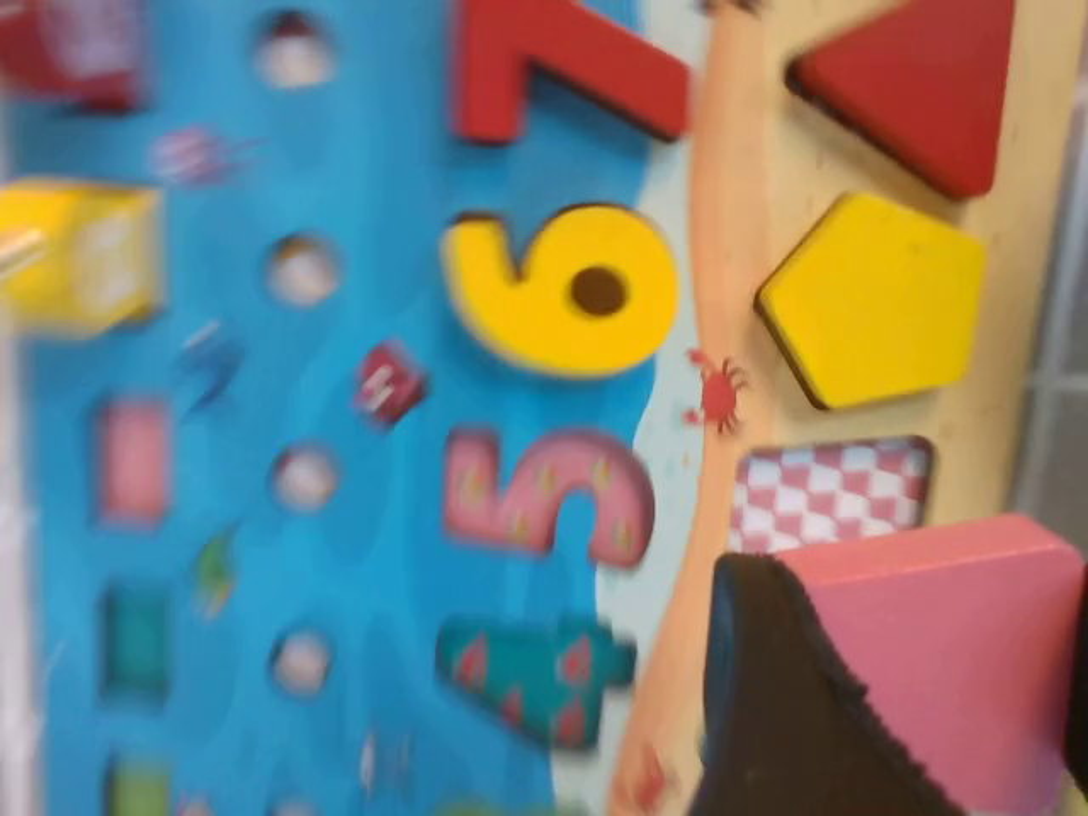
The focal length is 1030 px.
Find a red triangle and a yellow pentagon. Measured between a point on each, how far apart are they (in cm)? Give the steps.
Red triangle: at (910, 84), depth ≈ 16.1 cm
Yellow pentagon: at (878, 298), depth ≈ 17.0 cm
Difference across the image ≈ 3.2 cm
Depth difference = 17.0 - 16.1 = 0.9 cm
Total distance = sqrt(difference across the image^2 + depth difference^2) = sqrt(3.2^2 + 0.9^2) = 3.3 cm
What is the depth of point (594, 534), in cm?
19.0
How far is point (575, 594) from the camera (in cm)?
19.3
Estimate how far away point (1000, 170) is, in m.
0.17
